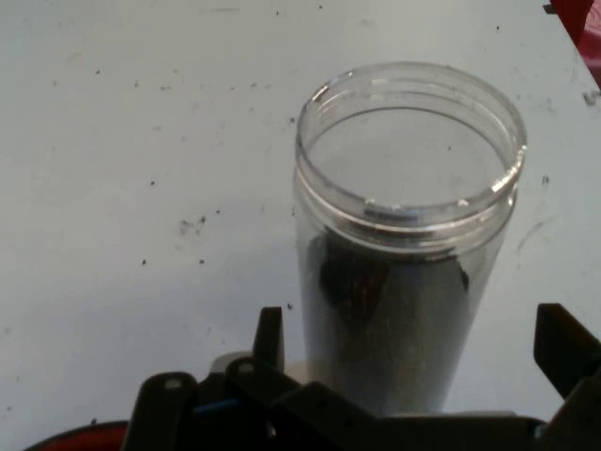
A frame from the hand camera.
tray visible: 0.
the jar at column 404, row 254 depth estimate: 0.153 m.
